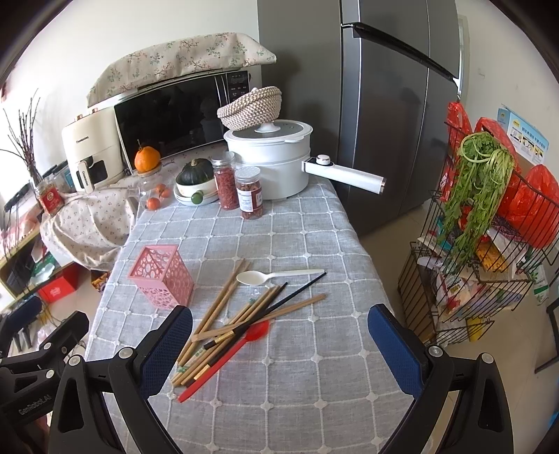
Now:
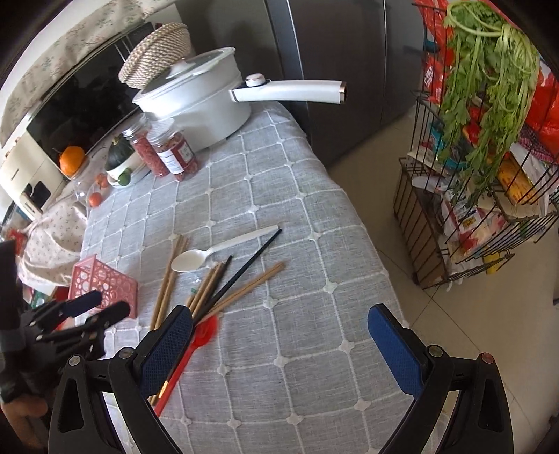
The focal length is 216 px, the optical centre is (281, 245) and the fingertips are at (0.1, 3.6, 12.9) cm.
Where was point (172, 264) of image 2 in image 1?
[237, 277]
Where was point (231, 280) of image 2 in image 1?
[285, 298]
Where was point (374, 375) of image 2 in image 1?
[381, 376]
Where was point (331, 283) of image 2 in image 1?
[357, 312]
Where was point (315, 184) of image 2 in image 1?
[351, 248]
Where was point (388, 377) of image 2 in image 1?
[391, 379]
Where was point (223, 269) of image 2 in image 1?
[279, 290]
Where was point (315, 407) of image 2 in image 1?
[337, 396]
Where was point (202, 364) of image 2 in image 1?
[248, 355]
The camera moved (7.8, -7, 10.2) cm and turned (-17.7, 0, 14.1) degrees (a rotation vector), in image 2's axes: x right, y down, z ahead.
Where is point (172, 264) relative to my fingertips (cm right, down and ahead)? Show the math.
Match in image 1: (237, 277)
Lens distortion: too large to triangulate
Depth ≈ 28.0 cm
Right of the camera ≈ -15.5 cm
Down from the camera ≈ 2.7 cm
From the fingertips = (right, down, depth) - fingertips = (-15.5, 2.7, 28.0) - (0.1, 3.6, 12.9) = (-15.6, -0.9, 15.1) cm
Between the fingers? no
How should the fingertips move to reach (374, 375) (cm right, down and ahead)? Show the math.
Match in image 1: (381, 376)
Lens distortion: large, but it has little effect on this depth
With the camera's turn undone = (381, 376) rotated by (17.7, 0, -14.1) degrees = (389, 274)
Shift in y = 274 - 375 = -101 px
Pixels from centre = 274 - 245 = 29 px
Depth = (focal length × move down - pixels from centre × move ahead) / shift = (216 × (-7) - 29 × 10.2) / (-101) = (-1512 - 295.8) / (-101) = -1807.8 / (-101) = 17.9 cm
Right of the camera ≈ 9.7 cm
Down from the camera ≈ 13.5 cm
From the fingertips = (right, down, depth) - fingertips = (9.7, 13.5, 17.9) - (0.1, 3.6, 12.9) = (9.6, 9.9, 5.0) cm
Between the fingers? no
